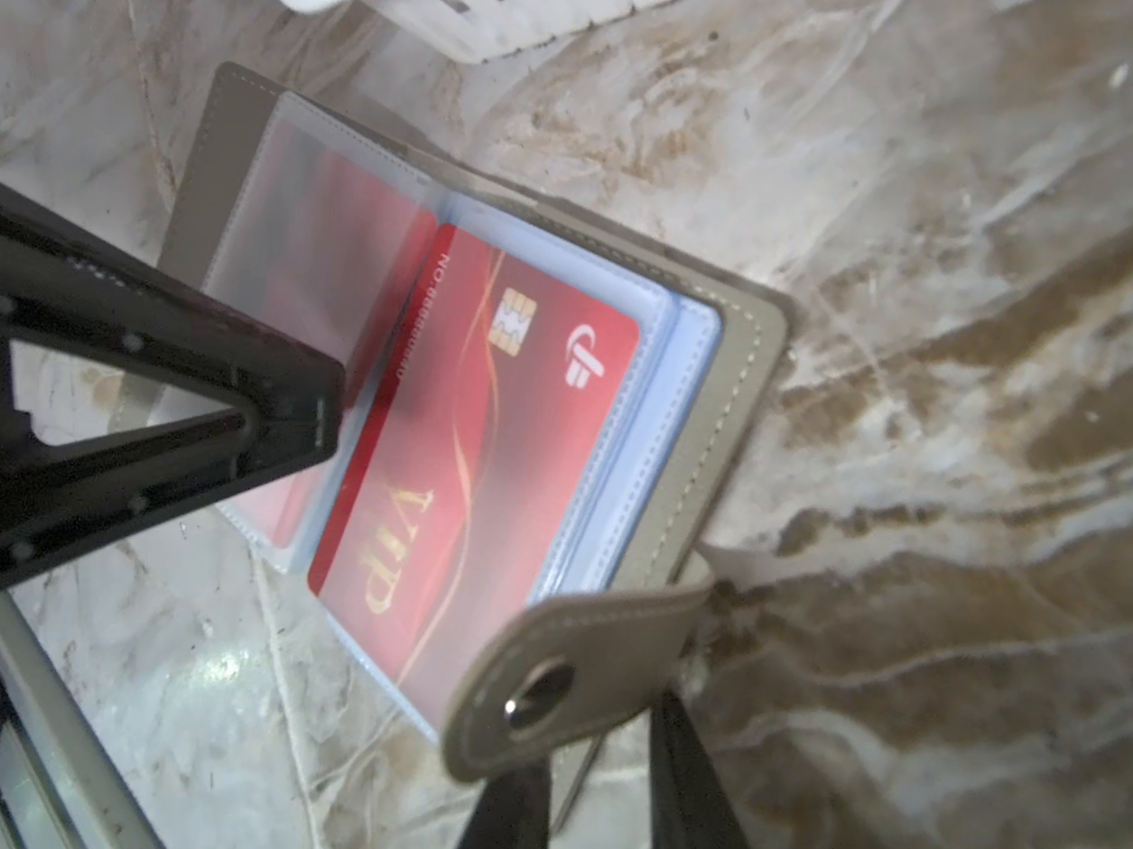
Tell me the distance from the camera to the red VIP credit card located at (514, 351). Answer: approx. 120 mm
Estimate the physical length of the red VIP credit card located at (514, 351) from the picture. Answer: approx. 85 mm
